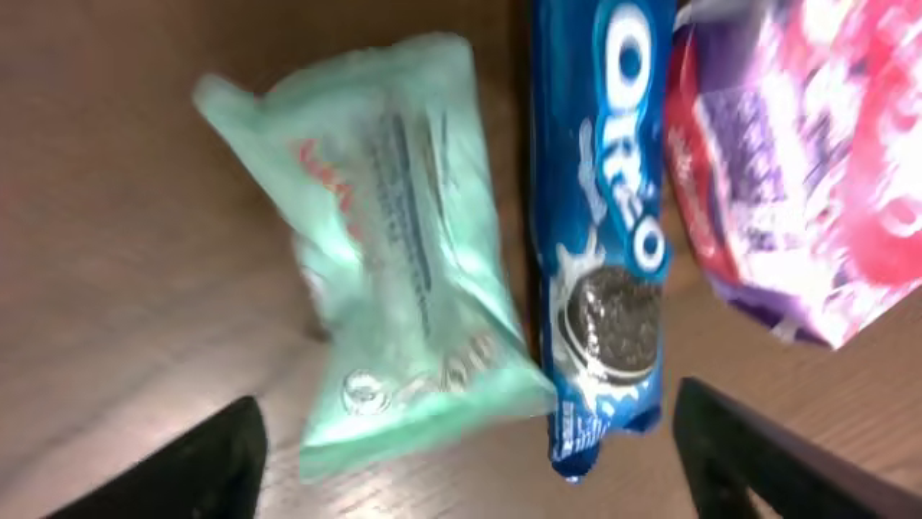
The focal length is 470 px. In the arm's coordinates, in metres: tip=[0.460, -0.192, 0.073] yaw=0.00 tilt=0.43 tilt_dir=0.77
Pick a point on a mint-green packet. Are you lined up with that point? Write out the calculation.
Mint-green packet: at (389, 260)
Where the gripper would land: (408, 354)
Error right in the image: about -0.005 m
Error up in the image: about 0.029 m
Image right, in the arm's axes = (cos(yaw), sin(yaw)) = (cos(0.00), sin(0.00)) = (1.000, 0.000)
Image up, in the arm's axes = (-sin(yaw), cos(yaw)) = (0.000, 1.000)
Move = error right * image right + error up * image up = -0.005 * (1.000, 0.000) + 0.029 * (0.000, 1.000) = (-0.005, 0.029) m
Goal = tip + move = (0.460, -0.192) + (-0.005, 0.029) = (0.455, -0.163) m
Length of the move = sqrt((-0.005)^2 + 0.029^2) = 0.029 m
Lined up (within 0.02 m)? 0.029 >= 0.02, so no
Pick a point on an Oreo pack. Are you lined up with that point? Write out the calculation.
Oreo pack: at (605, 216)
Where the gripper would land: (408, 354)
Error right in the image: about 0.063 m
Error up in the image: about 0.041 m
Image right, in the arm's axes = (cos(yaw), sin(yaw)) = (cos(0.00), sin(0.00)) = (1.000, 0.000)
Image up, in the arm's axes = (-sin(yaw), cos(yaw)) = (0.000, 1.000)
Move = error right * image right + error up * image up = 0.063 * (1.000, 0.000) + 0.041 * (0.000, 1.000) = (0.063, 0.041) m
Goal = tip + move = (0.460, -0.192) + (0.063, 0.041) = (0.523, -0.151) m
Length of the move = sqrt(0.063^2 + 0.041^2) = 0.075 m
Lined up (within 0.02 m)? 0.075 >= 0.02, so no
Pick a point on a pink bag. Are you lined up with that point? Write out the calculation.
Pink bag: at (808, 159)
Where the gripper would land: (408, 354)
Error right in the image: about 0.119 m
Error up in the image: about 0.059 m
Image right, in the arm's axes = (cos(yaw), sin(yaw)) = (cos(0.00), sin(0.00)) = (1.000, 0.000)
Image up, in the arm's axes = (-sin(yaw), cos(yaw)) = (0.000, 1.000)
Move = error right * image right + error up * image up = 0.119 * (1.000, 0.000) + 0.059 * (0.000, 1.000) = (0.119, 0.059) m
Goal = tip + move = (0.460, -0.192) + (0.119, 0.059) = (0.579, -0.133) m
Length of the move = sqrt(0.119^2 + 0.059^2) = 0.133 m
Lined up (within 0.02 m)? 0.133 >= 0.02, so no
